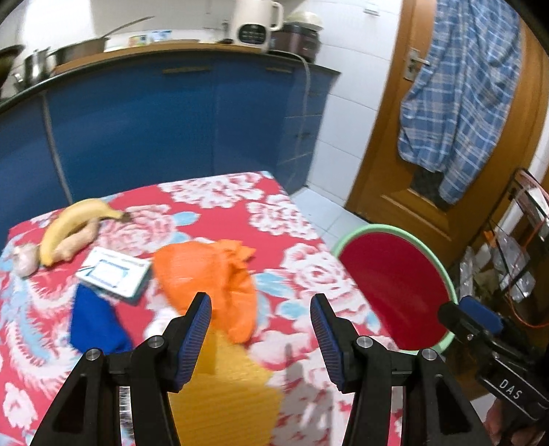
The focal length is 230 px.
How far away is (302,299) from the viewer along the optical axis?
23.8 centimetres

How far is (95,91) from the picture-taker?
0.305 metres

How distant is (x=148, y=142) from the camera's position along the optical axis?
49.7 centimetres

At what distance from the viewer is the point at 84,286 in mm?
161

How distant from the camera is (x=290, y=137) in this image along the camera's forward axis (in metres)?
1.026

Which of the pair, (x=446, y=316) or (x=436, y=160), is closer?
(x=446, y=316)

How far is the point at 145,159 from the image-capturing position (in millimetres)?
514

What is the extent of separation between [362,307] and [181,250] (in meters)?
0.207

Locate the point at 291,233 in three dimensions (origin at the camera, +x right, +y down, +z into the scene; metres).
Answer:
(0.024, 0.015, 0.319)

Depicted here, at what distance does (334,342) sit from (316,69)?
1.129 m

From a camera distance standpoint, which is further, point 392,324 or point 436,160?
point 436,160

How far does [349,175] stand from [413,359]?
132.3 cm

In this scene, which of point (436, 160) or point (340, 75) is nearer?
point (436, 160)

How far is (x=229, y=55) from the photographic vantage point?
525 millimetres

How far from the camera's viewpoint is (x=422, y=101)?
2.589 feet

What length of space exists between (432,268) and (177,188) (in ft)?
1.595

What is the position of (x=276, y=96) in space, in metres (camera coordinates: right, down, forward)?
(0.015, -0.498, 0.792)

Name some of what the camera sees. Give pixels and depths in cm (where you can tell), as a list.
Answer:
- banana (73,223): 23.7 cm
- small card packet (116,272): 19.7 cm
- yellow ribbed cloth (224,388)
- blue scrap (95,322): 14.3 cm
- wooden door (479,199)
- red floral tablecloth (231,216): 32.7 cm
